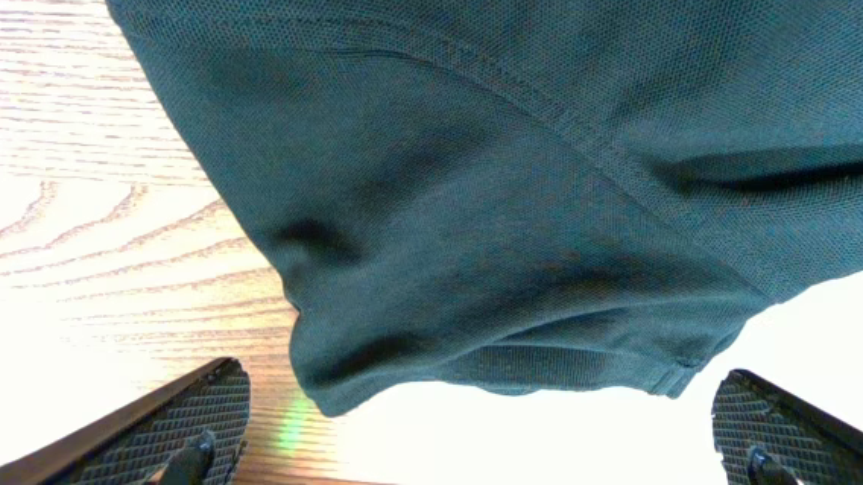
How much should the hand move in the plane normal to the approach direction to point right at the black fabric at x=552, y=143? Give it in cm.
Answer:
right: 1.9 centimetres; up: 2.9 centimetres
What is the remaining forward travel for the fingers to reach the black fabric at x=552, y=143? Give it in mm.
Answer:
61 millimetres
